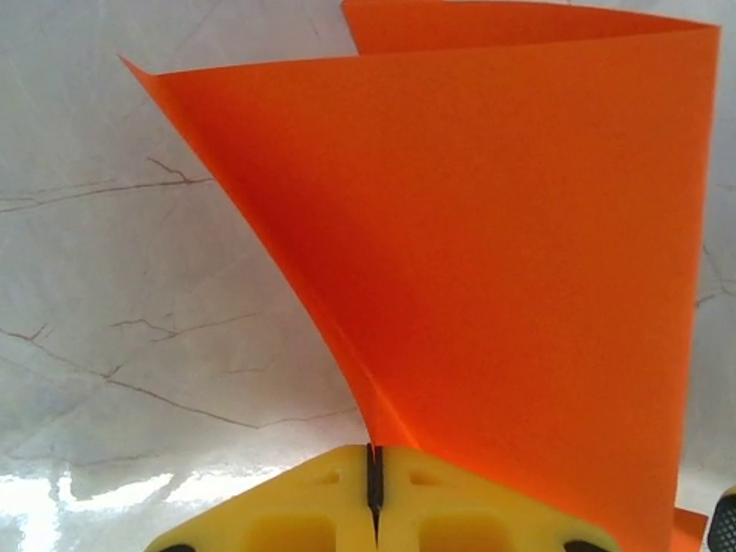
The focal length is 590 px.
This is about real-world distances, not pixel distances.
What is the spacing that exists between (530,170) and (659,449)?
79mm

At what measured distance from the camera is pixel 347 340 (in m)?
0.122

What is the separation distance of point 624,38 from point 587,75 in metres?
0.013

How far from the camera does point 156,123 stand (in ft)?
0.345

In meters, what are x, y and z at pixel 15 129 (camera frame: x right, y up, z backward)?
(-0.060, 0.025, -0.099)

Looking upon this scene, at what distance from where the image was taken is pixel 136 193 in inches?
4.18

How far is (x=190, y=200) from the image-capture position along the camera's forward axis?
10.9 centimetres

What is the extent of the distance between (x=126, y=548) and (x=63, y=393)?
3.4 centimetres

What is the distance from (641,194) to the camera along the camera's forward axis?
13.0 centimetres

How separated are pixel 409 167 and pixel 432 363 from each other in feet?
0.137

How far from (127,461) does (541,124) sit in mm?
106

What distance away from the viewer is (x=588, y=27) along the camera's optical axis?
0.123 metres

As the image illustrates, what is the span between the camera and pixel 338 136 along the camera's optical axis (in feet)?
0.366

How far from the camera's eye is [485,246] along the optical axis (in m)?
0.122

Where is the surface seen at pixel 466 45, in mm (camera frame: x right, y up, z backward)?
(20, 46, -115)

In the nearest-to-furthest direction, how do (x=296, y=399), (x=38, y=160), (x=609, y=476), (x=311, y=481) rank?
(x=311, y=481)
(x=38, y=160)
(x=296, y=399)
(x=609, y=476)

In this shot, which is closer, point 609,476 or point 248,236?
point 248,236

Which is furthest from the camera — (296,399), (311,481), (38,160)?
(296,399)

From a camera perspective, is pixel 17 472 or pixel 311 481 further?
pixel 17 472

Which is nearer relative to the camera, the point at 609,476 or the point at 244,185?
the point at 244,185

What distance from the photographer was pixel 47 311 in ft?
0.345

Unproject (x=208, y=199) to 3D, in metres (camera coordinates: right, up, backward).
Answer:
(-0.030, 0.015, -0.110)
